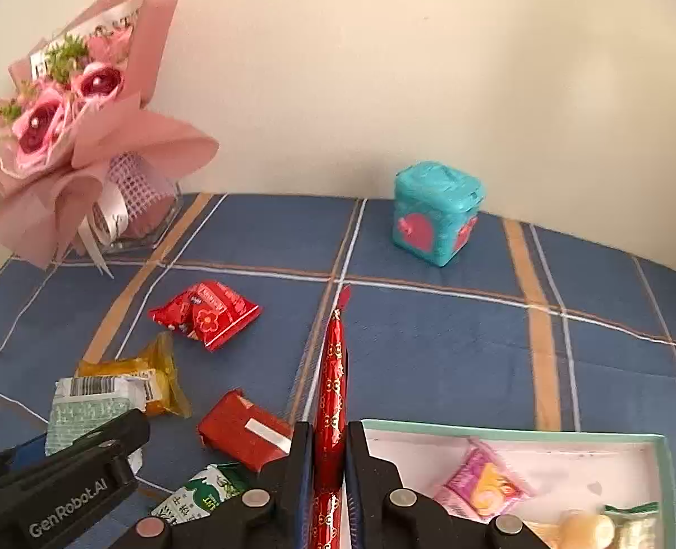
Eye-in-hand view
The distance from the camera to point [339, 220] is 42.2 cm.
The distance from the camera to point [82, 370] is 22.5 cm.
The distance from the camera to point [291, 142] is 43.1 cm.
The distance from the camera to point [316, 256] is 37.1 cm.
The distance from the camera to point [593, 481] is 18.6 cm.
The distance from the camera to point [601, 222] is 39.8 cm.
